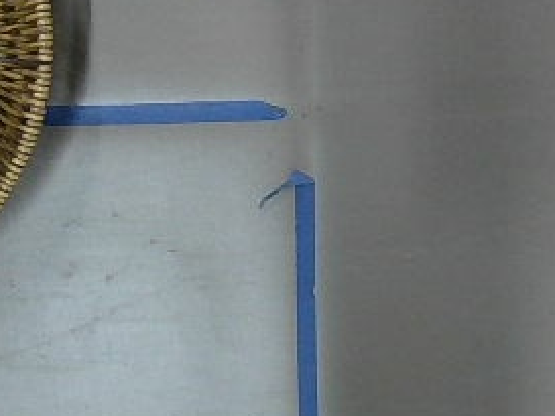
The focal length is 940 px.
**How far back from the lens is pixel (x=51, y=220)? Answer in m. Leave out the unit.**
0.473

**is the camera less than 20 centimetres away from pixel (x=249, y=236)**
no

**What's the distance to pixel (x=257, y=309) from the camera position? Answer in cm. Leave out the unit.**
47.6

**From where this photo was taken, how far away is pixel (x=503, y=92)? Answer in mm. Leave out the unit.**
464

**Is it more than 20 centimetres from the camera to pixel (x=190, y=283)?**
yes

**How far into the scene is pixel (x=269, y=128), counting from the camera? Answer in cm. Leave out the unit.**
46.8

